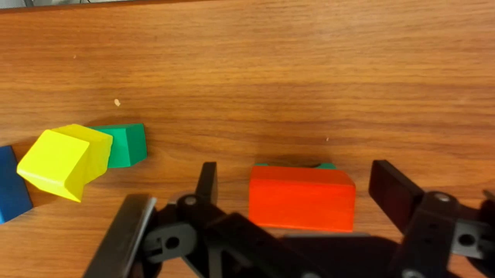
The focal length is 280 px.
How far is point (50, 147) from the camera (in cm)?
17.0
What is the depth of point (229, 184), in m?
0.236
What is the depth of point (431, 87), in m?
0.206
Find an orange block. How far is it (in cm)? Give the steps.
Pixel: (301, 200)
Endpoints: (248, 195), (355, 201)
Apparent span = sqrt((355 - 248)**2 + (201 - 195)**2) = 107 px
Actual span ~ 6.4 cm
Depth = focal length * actual span / apparent span = 280 * 6.4 / 107 = 16.7 cm
